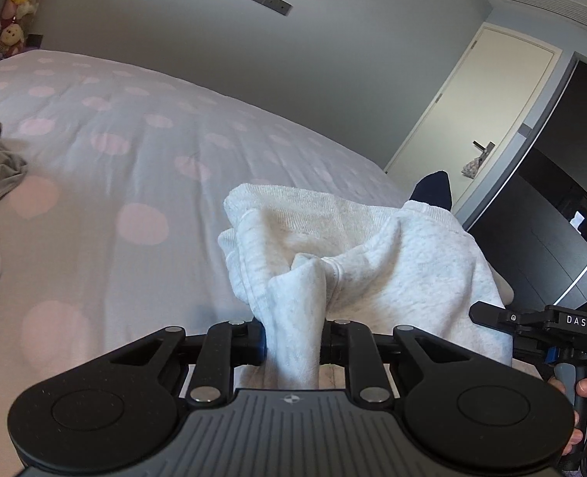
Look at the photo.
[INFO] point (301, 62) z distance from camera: 1.68 metres.
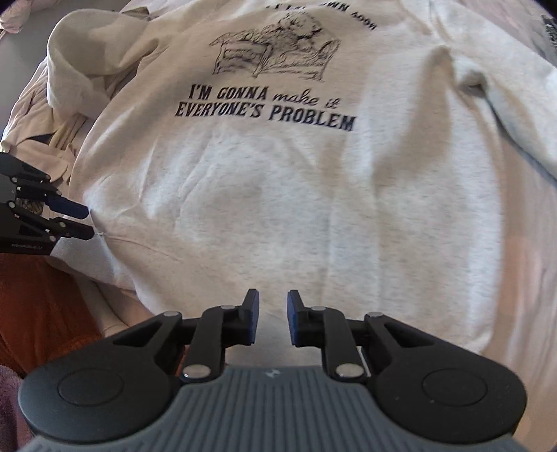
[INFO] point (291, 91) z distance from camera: 0.25 metres.
